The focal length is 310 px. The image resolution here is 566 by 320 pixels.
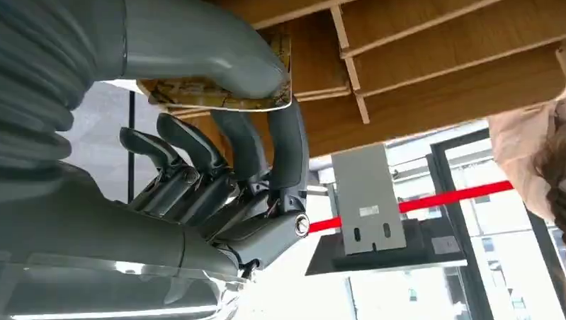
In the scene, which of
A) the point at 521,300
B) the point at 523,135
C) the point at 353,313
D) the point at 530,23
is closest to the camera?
the point at 530,23

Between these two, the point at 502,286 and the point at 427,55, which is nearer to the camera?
the point at 427,55

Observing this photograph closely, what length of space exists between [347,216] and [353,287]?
305.4 cm

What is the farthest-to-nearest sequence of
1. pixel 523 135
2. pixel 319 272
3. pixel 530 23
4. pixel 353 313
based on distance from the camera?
pixel 353 313 → pixel 319 272 → pixel 523 135 → pixel 530 23

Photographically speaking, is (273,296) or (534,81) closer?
(534,81)

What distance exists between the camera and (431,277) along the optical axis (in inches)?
127.60

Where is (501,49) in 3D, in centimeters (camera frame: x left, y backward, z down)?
(-10.8, -15.2, -5.5)

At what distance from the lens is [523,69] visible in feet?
0.563

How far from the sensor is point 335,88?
0.572ft

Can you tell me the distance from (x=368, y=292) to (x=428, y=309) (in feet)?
2.176

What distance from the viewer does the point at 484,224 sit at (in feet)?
9.768

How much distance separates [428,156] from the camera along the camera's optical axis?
329.3cm

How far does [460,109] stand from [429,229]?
0.998 meters

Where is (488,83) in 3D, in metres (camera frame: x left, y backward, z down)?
(-0.119, -0.178, -0.045)

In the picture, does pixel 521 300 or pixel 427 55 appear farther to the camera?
pixel 521 300

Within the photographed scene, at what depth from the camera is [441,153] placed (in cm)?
319.7

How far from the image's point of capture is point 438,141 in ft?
10.301

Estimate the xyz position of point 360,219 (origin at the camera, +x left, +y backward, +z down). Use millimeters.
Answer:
(-266, -1053, 205)

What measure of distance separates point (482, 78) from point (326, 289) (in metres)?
3.545

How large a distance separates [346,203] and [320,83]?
95.7 centimetres

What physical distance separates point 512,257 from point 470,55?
3440mm

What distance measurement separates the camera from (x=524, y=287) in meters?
2.691

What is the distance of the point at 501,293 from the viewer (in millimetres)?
2771
